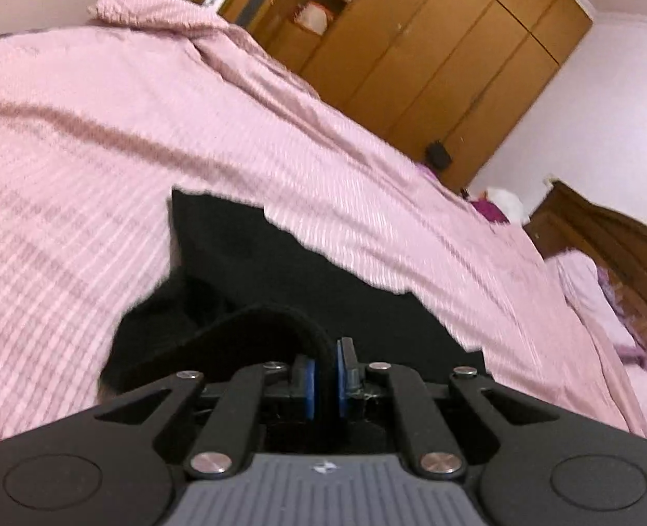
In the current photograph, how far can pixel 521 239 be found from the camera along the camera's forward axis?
63.19 inches

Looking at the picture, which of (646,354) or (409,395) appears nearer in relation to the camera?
(409,395)

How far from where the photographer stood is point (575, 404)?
2.285ft

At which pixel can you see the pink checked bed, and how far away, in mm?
[42,180], 287 mm

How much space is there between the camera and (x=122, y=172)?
1.253 ft

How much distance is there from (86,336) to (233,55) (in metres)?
0.990

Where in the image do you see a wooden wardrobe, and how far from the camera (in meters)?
(437, 40), 2.551 meters

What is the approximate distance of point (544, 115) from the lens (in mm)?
2635

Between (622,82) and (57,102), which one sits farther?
(622,82)

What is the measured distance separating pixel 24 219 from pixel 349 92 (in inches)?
112.47

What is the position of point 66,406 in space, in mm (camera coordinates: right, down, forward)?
(-152, 85, 182)

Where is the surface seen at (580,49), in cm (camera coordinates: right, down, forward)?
(221.9, -183.9, 245.2)

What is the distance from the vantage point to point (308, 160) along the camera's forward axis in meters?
0.805

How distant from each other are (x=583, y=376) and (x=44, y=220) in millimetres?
1190

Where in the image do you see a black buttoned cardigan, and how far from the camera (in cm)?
(245, 289), 34.8 cm

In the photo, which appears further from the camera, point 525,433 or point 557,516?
point 525,433

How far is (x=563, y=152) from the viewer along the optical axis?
2.305m

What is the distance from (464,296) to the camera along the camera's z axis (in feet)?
2.458

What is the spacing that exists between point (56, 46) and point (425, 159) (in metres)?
2.910

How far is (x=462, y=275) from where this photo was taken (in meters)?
0.873
